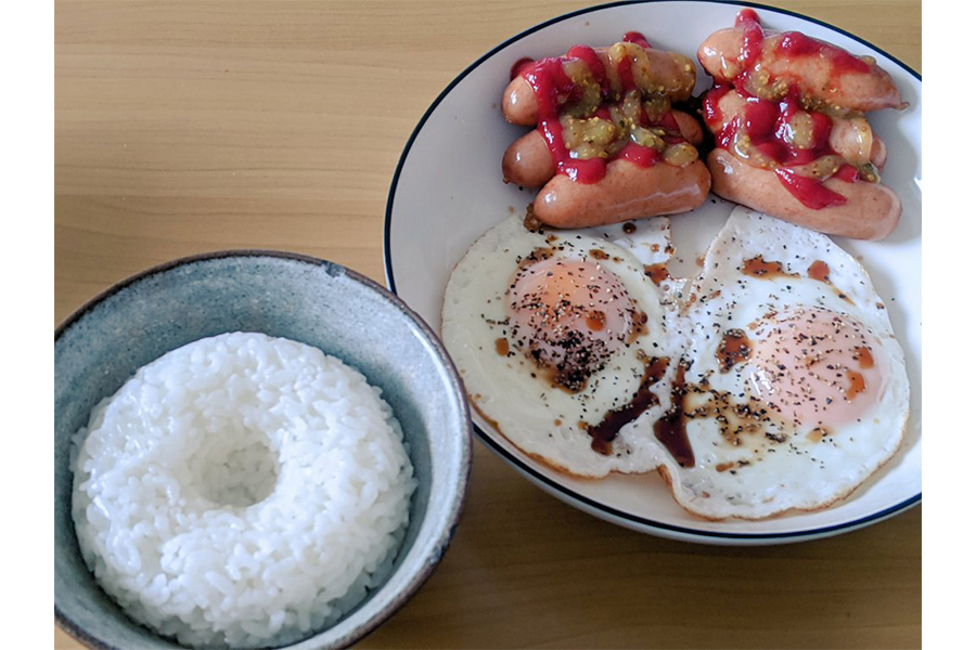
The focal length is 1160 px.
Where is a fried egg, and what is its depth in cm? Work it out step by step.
Position in the image: (780, 377)
Endpoints: (760, 518), (801, 228)
Span in pixels = √((801 − 760)² + (518 − 228)²) = 293 px
True span ≈ 11.0 cm
Depth = focal length × true span ÷ span in pixels = 1160 × 11.0 ÷ 293 = 43.5 cm
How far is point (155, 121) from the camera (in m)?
0.478
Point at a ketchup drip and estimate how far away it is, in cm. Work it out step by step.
Position in the image: (782, 113)
Endpoints: (747, 9), (814, 208)
Span in pixels = √((814 − 747)² + (208 − 9)²) = 210 px
True span ≈ 8.4 cm
Depth = focal length × true span ÷ span in pixels = 1160 × 8.4 ÷ 210 = 46.4 cm
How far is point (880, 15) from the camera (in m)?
0.526
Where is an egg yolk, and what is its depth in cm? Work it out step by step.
Position in the image: (817, 367)
Endpoints: (753, 349), (883, 387)
Span in pixels = √((883 − 753)² + (387 − 349)²) = 135 px
True span ≈ 5.1 cm
Depth = focal length × true span ÷ span in pixels = 1160 × 5.1 ÷ 135 = 43.8 cm
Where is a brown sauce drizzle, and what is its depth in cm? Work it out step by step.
Position in the image: (676, 425)
Endpoints: (678, 364), (678, 464)
Span in pixels = 464 − 364 = 100 px
True span ≈ 3.7 cm
Depth = focal length × true span ÷ span in pixels = 1160 × 3.7 ÷ 100 = 42.9 cm
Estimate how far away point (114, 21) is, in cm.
49.8
